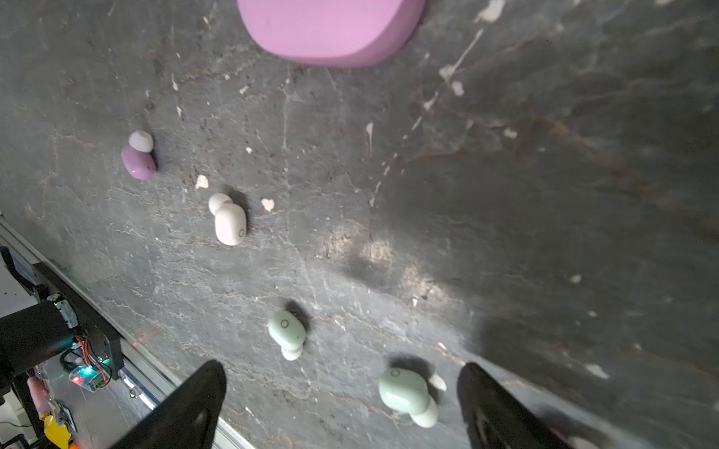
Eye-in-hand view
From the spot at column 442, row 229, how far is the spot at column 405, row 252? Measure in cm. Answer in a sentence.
The estimated distance from the spot at column 405, row 252 to the spot at column 442, row 229 is 1.7 centimeters.
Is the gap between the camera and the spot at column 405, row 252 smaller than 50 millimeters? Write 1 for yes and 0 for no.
0
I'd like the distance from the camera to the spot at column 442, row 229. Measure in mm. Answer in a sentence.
The spot at column 442, row 229 sits 101 millimeters from the camera.
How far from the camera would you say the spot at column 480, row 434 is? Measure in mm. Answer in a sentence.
The spot at column 480, row 434 appears at a camera distance of 84 millimeters.
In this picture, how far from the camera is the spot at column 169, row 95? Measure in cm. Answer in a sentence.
The estimated depth of the spot at column 169, row 95 from the camera is 14.3 centimeters.
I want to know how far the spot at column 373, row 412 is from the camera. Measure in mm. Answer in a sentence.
Along the camera's viewing axis, the spot at column 373, row 412 is 141 millimeters out.
